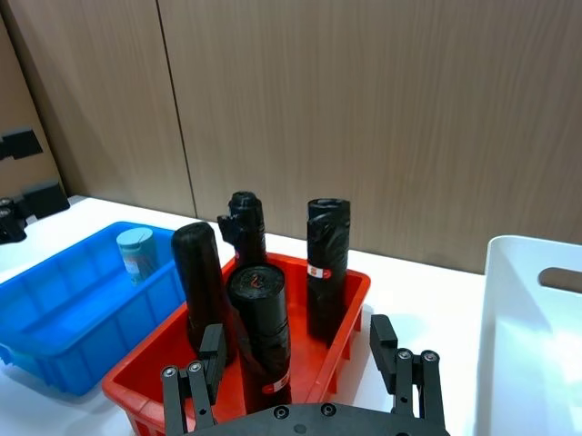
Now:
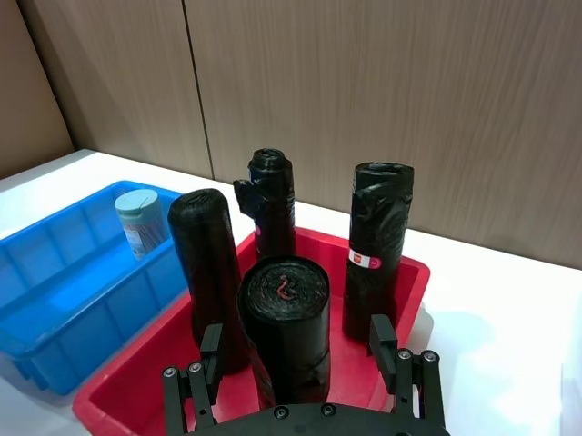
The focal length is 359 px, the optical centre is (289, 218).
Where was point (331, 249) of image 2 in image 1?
[295, 267]
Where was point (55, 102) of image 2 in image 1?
[52, 154]
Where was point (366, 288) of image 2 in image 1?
[321, 294]
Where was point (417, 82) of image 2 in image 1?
[358, 136]
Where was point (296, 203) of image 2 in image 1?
[267, 235]
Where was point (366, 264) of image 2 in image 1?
[320, 275]
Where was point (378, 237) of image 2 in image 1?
[327, 253]
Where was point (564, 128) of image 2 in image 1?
[465, 169]
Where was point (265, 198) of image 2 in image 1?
[242, 229]
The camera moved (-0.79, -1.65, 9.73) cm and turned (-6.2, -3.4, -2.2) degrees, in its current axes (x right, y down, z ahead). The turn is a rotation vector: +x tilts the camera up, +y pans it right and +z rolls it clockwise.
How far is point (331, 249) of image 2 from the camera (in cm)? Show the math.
Same point in image 1: (295, 267)
Lens distortion: small
Corrected for the turn = (295, 267) rotated by (6.2, 3.4, 2.2) degrees = (315, 229)
Shift in y = 229 - 249 = -20 px
Pixels from centre = 229 - 218 = 11 px
Depth = (focal length * move down - pixels from centre * move ahead) / shift = (359 * (-1.65) - 11 * 9.73) / (-20) = (-592.35 - 107.03) / (-20) = -699.38 / (-20) = 35.0 cm
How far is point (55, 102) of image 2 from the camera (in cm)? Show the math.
Same point in image 1: (52, 154)
Lens distortion: small
Corrected for the turn = (52, 154) rotated by (6.2, 3.4, 2.2) degrees = (79, 107)
Shift in x = 79 - 55 = 24 px
Pixels from centre = 79 - 289 = -210 px
Depth = (focal length * move right - pixels from centre * move ahead) / shift = (359 * (-0.79) - (-210) * 9.73) / 24 = (-283.61 - (-2043.3)) / 24 = 1759.69 / 24 = 73.3 cm
